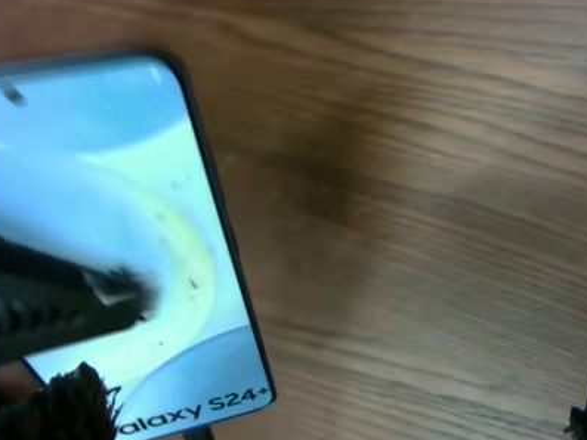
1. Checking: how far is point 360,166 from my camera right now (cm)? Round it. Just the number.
26
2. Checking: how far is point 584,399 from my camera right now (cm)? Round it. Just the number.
22
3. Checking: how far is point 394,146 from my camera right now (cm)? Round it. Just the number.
25
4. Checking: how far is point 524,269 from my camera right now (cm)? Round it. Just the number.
23
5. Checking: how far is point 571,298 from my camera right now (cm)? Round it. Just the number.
22
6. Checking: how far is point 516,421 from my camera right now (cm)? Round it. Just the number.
24
